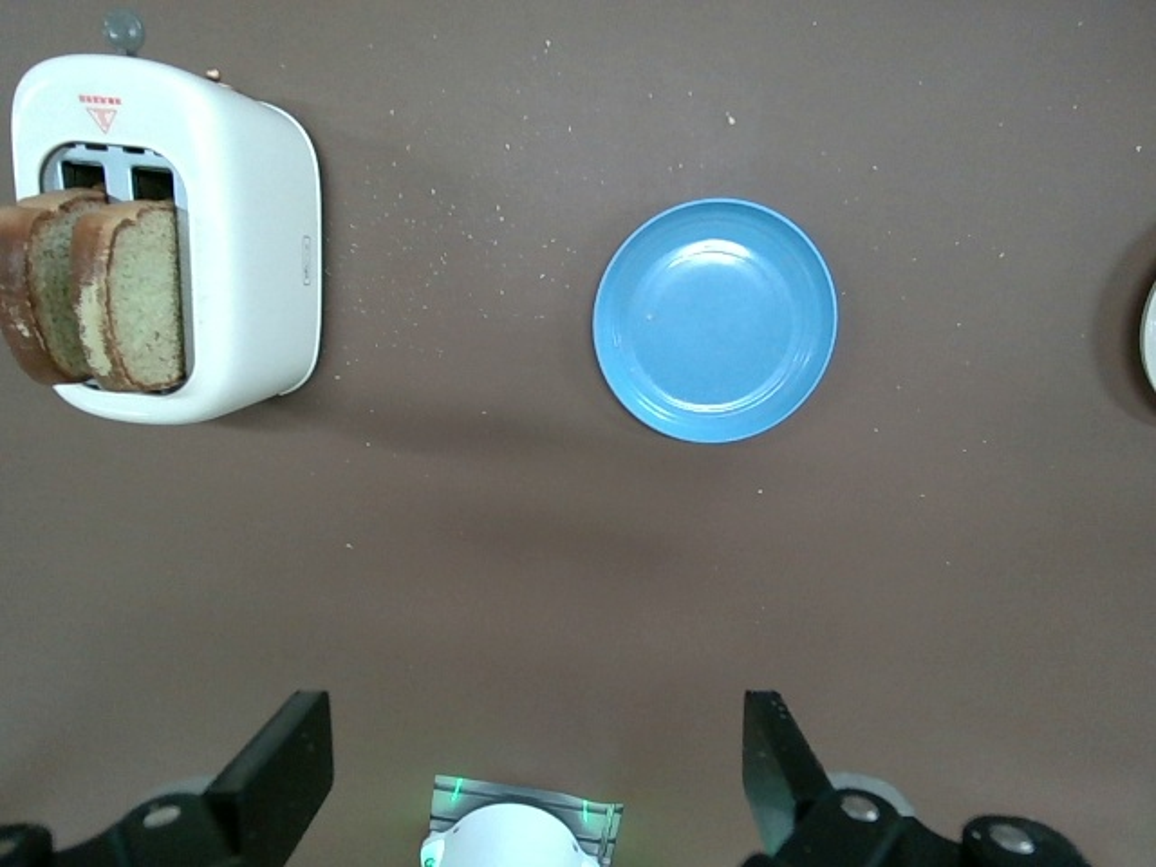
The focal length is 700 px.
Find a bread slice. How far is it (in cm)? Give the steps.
Pixel: (127, 271)
Endpoints: (121, 205), (133, 391)
Apparent span = √((133 - 121)² + (391 - 205)²) = 186 px
True span ≈ 10.2 cm
Distance from the camera = focal length × true span / apparent span = 700 × 10.2 / 186 = 38.4 cm
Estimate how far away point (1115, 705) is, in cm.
67.9
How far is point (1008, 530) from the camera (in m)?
0.635
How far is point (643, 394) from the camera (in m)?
0.595
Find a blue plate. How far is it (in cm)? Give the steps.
Pixel: (716, 315)
Endpoints: (716, 199), (716, 441)
Apparent span = 441 - 199 = 242 px
True span ≈ 19.6 cm
Distance from the camera = focal length × true span / apparent span = 700 × 19.6 / 242 = 56.7 cm
